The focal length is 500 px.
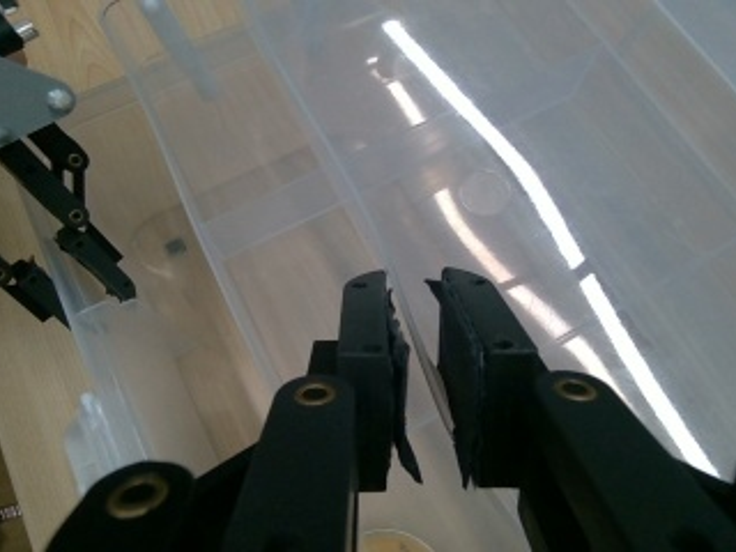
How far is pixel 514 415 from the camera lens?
0.076 meters

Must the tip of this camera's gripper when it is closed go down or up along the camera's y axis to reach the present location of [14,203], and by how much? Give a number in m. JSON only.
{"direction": "up", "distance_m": 0.054}

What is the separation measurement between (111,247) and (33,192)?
3.6cm

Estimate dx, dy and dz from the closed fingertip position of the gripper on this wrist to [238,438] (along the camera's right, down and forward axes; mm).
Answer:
(-82, 84, 166)

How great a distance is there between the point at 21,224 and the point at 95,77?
12.0 centimetres

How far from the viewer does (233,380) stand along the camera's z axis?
0.289 meters

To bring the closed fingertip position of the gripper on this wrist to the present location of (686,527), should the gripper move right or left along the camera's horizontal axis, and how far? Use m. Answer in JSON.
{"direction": "right", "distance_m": 0.020}

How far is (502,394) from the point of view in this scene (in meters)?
0.075

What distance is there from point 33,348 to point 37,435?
5.1cm

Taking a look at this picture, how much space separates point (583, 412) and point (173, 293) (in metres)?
0.283

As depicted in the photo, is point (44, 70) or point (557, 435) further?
point (44, 70)

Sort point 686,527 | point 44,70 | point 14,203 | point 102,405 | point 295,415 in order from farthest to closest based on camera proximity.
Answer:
point 44,70 > point 14,203 > point 102,405 > point 295,415 > point 686,527

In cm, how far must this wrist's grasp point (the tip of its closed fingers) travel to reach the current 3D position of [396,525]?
19.9

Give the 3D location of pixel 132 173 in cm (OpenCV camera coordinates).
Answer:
(-15.8, -6.8, 33.5)

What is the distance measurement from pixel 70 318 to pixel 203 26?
280mm

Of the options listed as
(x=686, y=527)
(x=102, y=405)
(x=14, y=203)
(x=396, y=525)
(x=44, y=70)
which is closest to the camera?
(x=686, y=527)

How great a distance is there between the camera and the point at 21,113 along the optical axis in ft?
0.443

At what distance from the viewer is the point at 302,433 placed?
0.205 feet

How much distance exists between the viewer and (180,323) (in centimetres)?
29.9

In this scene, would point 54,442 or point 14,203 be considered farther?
point 14,203

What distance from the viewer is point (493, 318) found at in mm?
85

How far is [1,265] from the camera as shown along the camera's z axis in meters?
0.189

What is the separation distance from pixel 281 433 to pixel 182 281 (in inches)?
10.54

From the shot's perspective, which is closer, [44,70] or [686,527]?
[686,527]

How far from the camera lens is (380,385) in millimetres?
78

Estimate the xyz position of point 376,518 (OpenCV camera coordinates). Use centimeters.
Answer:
(0.4, 13.0, 26.6)

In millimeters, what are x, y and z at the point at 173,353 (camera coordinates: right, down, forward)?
(-113, 45, 291)
